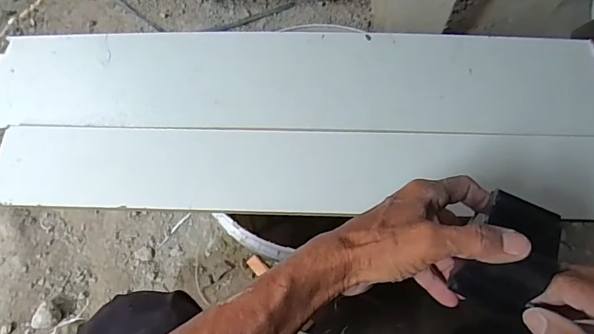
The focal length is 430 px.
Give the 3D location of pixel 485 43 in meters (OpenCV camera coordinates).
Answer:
(0.231, -0.152, 0.523)

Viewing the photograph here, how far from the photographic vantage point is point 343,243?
0.960ft

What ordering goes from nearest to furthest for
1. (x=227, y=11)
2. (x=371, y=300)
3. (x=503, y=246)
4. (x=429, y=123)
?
(x=503, y=246) < (x=429, y=123) < (x=371, y=300) < (x=227, y=11)

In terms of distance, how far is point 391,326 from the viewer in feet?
2.521

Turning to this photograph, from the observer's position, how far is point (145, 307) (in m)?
0.336

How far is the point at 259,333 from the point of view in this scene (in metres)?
0.274

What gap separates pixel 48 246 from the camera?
0.817 m

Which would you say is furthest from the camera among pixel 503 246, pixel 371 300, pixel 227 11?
pixel 227 11

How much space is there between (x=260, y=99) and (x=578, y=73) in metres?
0.382

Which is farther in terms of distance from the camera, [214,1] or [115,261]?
[214,1]

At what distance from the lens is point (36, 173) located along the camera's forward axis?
0.493 metres

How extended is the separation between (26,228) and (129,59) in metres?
0.483

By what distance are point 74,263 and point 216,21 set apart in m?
0.601

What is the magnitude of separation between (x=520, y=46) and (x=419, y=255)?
0.377m

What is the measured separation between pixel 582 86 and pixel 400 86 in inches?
8.34

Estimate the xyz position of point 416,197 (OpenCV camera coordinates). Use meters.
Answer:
(0.085, 0.022, 0.306)

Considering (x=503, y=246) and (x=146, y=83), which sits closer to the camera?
(x=503, y=246)

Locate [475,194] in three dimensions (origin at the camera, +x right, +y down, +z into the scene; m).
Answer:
(0.141, 0.022, 0.338)

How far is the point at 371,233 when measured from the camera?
291 mm

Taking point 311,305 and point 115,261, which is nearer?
point 311,305

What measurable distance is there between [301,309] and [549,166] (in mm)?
334

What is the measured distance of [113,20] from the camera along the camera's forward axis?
101.7 cm

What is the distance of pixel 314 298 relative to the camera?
0.293m
